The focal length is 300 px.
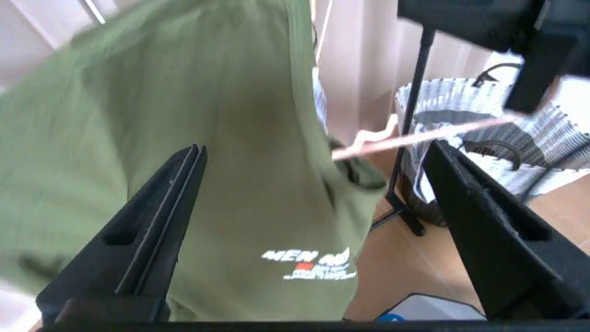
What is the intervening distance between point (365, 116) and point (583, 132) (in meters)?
0.64

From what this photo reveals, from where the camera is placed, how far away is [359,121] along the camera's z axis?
117.6 centimetres

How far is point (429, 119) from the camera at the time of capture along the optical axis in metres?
1.04

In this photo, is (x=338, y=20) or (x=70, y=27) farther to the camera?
(x=338, y=20)

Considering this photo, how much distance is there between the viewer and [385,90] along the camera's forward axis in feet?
3.65

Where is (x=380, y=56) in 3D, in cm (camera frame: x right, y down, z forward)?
(28.9, -36.0, 97.2)

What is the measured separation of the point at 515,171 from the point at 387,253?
538 mm

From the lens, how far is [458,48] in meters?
1.13

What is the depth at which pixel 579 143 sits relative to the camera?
868 mm

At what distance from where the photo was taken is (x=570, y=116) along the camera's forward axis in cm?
87.0

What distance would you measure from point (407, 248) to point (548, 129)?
61.3 cm

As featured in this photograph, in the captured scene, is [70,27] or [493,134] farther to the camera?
[493,134]

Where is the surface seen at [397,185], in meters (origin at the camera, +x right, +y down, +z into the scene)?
(0.464, 0.083, 1.305)

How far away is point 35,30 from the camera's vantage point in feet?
1.66

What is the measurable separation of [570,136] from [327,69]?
2.491ft

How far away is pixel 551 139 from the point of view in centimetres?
94.4

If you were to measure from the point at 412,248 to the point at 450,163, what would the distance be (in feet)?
3.58

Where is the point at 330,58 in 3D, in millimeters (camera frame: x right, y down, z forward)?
(114, -320, 880)

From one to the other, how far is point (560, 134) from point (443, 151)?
3.411 ft

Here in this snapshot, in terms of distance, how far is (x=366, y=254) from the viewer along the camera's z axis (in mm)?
1148
